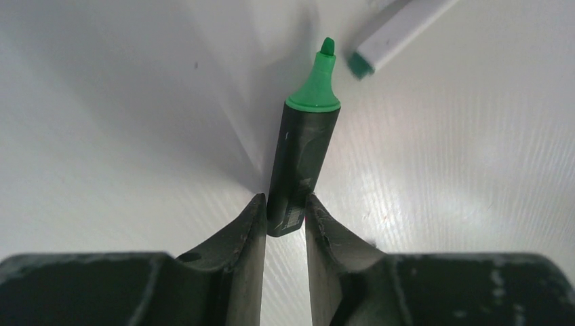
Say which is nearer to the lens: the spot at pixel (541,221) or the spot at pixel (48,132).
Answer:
spot at pixel (48,132)
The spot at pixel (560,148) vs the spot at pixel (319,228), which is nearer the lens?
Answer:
spot at pixel (319,228)
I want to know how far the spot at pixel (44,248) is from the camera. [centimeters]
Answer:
14.3
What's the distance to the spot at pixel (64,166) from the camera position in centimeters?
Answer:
12.3
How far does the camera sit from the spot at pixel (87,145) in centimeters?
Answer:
12.0
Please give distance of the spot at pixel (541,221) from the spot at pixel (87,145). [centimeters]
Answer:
32.3
